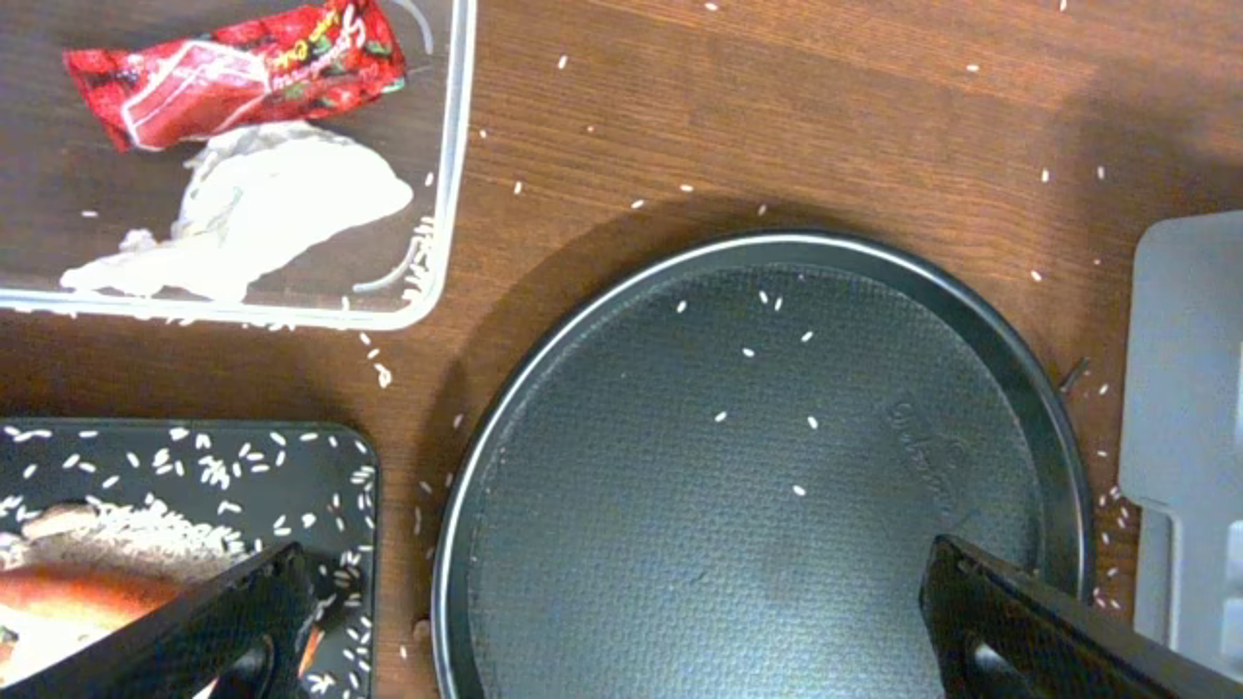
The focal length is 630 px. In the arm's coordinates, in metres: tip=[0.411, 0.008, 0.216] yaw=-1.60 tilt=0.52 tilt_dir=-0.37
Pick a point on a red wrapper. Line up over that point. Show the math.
Red wrapper: at (235, 68)
Spot straight below the gripper: (537, 430)
Offset right in the picture ≈ -0.135 m
Offset up in the picture ≈ 0.161 m
Picture right, in the arm's axes = (cos(yaw), sin(yaw)) = (cos(-1.60), sin(-1.60)) = (-0.029, -1.000)
Picture up, in the arm's axes = (-sin(yaw), cos(yaw)) = (1.000, -0.029)
Move = offset right × picture right + offset up × picture up = -0.135 × (-0.029, -1.000) + 0.161 × (1.000, -0.029) = (0.165, 0.130) m
New position = tip + move = (0.411, 0.008) + (0.165, 0.130) = (0.576, 0.138) m
Length of the move = √(0.165² + 0.130²) = 0.210 m
Lined up already (within 0.02 m)? 0.210 ≥ 0.02, so no
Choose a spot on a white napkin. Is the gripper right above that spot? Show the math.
White napkin: at (274, 202)
Spot straight below the gripper: (537, 430)
Offset right in the picture ≈ -0.116 m
Offset up in the picture ≈ 0.102 m
Picture right, in the arm's axes = (cos(yaw), sin(yaw)) = (cos(-1.60), sin(-1.60)) = (-0.029, -1.000)
Picture up, in the arm's axes = (-sin(yaw), cos(yaw)) = (1.000, -0.029)
Move = offset right × picture right + offset up × picture up = -0.116 × (-0.029, -1.000) + 0.102 × (1.000, -0.029) = (0.105, 0.113) m
New position = tip + move = (0.411, 0.008) + (0.105, 0.113) = (0.516, 0.121) m
Length of the move = √(0.105² + 0.113²) = 0.154 m
Lined up (within 0.02 m)? 0.154 ≥ 0.02, so no
